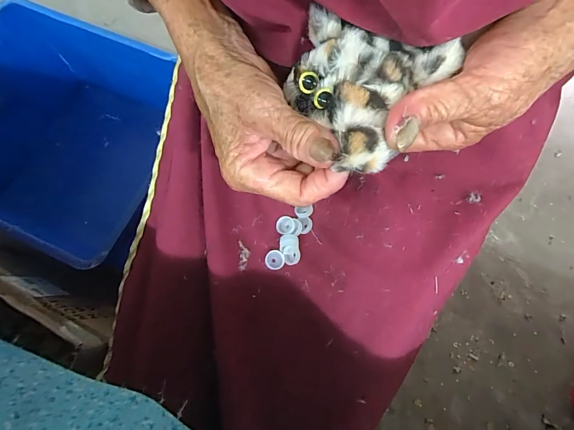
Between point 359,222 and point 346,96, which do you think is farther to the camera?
point 359,222

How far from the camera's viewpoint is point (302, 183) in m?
0.200

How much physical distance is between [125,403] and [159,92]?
1.123 m

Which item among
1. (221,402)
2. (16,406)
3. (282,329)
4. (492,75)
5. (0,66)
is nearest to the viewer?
(16,406)

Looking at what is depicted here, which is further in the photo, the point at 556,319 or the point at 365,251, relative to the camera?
the point at 556,319

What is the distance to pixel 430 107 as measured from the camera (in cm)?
16.3

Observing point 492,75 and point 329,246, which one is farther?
point 329,246

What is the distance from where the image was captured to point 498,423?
728 millimetres

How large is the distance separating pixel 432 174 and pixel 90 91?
3.678 ft

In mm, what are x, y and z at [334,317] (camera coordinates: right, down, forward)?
(36, 75, 235)

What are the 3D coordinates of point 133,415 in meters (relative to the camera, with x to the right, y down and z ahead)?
(-0.058, 0.078, 0.129)

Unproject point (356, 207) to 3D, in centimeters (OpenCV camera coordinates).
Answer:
(5.5, -0.6, 25.3)

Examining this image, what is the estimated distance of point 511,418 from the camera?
729 millimetres

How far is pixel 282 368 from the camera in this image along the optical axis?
0.801ft

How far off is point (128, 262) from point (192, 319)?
3.20 inches

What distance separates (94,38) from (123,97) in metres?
0.172

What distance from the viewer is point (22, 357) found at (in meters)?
0.146

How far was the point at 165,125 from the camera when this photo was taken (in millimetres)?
299

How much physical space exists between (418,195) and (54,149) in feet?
3.541

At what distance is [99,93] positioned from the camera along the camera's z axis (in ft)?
3.436

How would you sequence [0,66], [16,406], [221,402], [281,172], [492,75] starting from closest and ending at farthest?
[16,406] < [492,75] < [281,172] < [221,402] < [0,66]

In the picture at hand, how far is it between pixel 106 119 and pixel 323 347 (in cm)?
108.6

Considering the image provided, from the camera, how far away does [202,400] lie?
0.228 m
